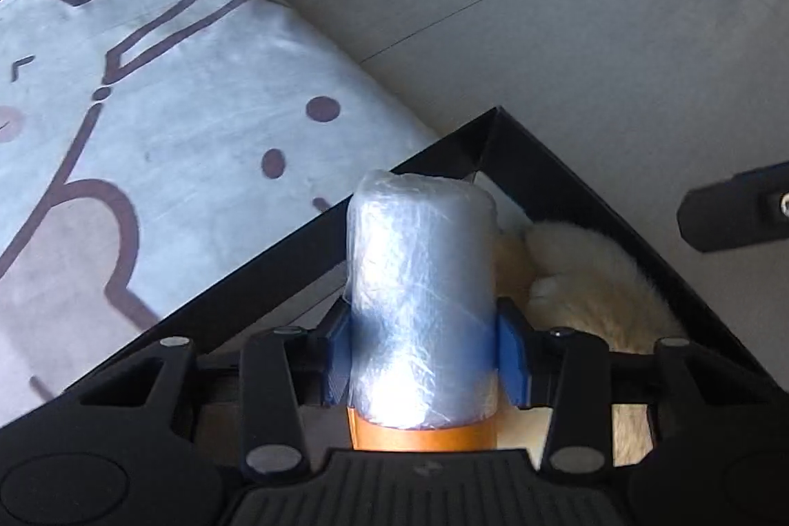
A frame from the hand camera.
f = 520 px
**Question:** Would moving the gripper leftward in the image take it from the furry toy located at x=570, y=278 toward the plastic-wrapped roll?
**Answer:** yes

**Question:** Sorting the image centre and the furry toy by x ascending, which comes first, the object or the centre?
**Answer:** the centre

